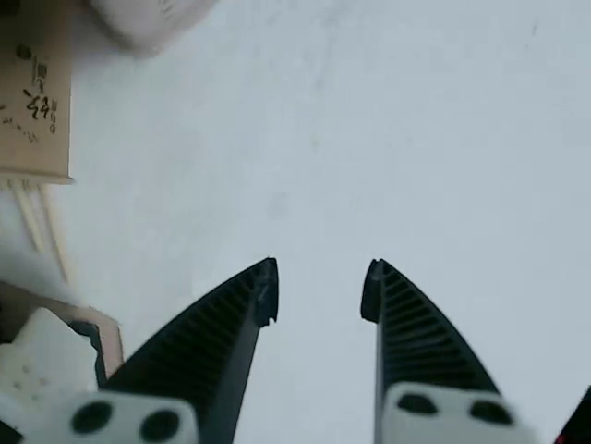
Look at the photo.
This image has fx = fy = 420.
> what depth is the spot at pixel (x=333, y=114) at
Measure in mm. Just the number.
261
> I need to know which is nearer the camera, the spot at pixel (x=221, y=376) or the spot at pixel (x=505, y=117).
spot at pixel (x=221, y=376)
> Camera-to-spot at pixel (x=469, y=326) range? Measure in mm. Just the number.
324
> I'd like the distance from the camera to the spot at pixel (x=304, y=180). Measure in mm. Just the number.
264
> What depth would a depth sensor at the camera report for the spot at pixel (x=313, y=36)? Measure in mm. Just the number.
248
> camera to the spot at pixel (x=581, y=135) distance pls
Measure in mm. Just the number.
317
